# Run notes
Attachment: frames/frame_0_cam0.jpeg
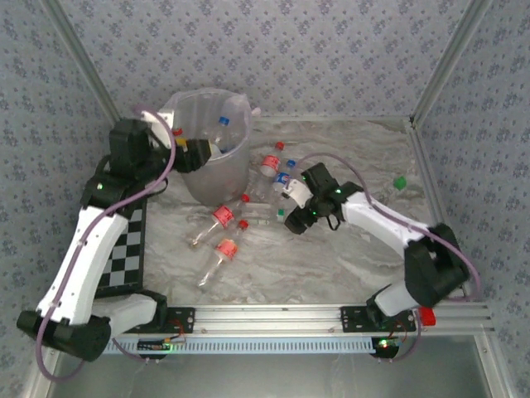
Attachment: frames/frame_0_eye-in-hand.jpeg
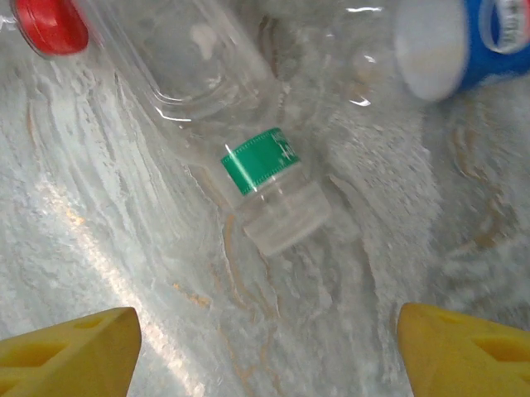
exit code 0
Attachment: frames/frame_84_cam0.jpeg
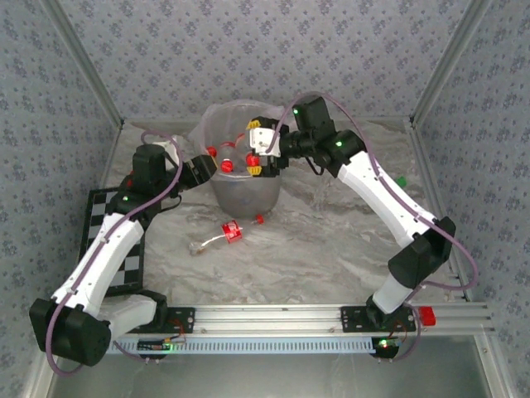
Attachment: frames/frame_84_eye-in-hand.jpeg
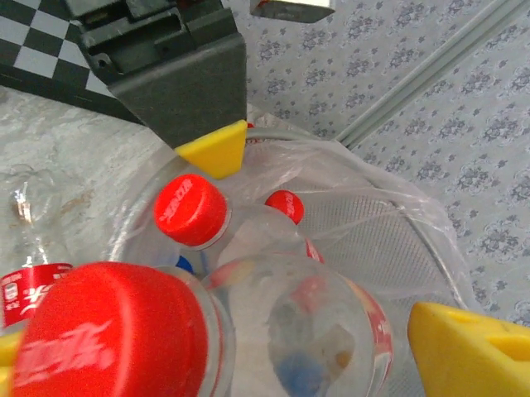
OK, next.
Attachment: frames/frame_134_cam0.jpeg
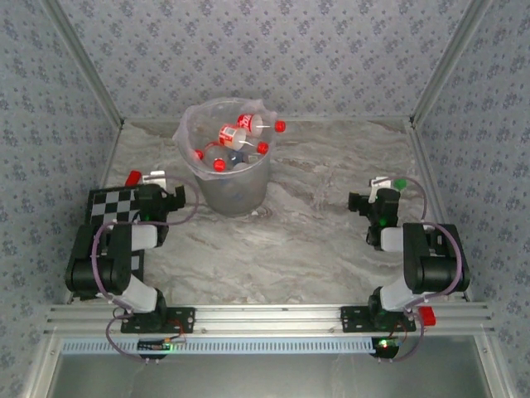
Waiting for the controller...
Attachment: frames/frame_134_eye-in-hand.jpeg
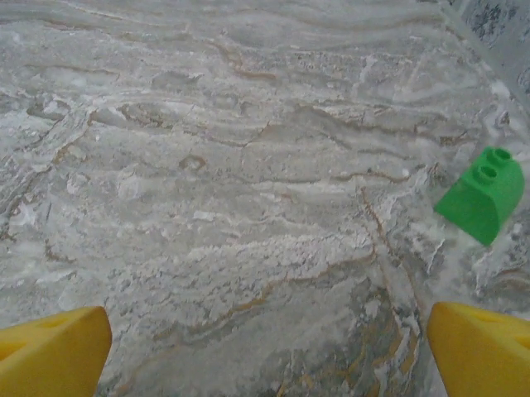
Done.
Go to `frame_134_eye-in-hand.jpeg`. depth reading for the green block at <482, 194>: 15.3 cm.
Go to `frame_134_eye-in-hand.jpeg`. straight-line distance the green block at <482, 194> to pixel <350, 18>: 21.1 cm.
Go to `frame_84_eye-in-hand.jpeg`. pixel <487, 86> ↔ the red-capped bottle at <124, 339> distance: 68.6 cm.
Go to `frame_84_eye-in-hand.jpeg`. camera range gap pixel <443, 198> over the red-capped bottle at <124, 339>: 51.7 cm.
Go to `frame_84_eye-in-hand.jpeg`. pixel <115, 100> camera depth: 45.6 cm.
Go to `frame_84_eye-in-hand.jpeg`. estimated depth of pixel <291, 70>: 67.5 cm.
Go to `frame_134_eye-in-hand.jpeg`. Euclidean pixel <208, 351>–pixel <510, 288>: 14.2 cm.
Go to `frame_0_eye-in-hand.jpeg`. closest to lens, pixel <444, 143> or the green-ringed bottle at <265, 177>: The green-ringed bottle at <265, 177>.
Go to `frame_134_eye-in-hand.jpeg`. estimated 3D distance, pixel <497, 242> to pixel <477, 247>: 1.2 cm.
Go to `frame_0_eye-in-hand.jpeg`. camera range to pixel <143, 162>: 18.4 cm.
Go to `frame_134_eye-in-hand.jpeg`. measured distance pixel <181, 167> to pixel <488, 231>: 16.4 cm.
